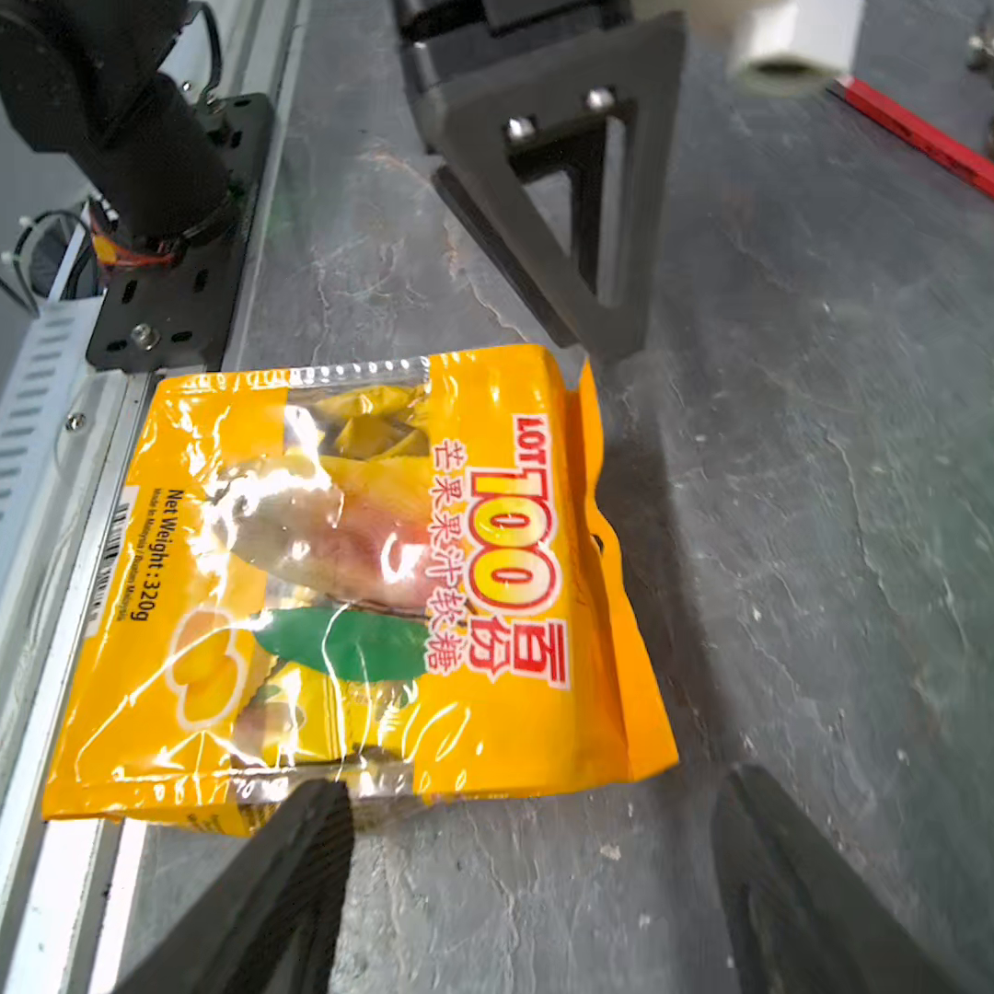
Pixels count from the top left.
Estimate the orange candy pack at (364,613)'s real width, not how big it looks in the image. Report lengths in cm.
about 15.9 cm
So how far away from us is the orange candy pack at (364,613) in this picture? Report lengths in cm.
about 18.1 cm
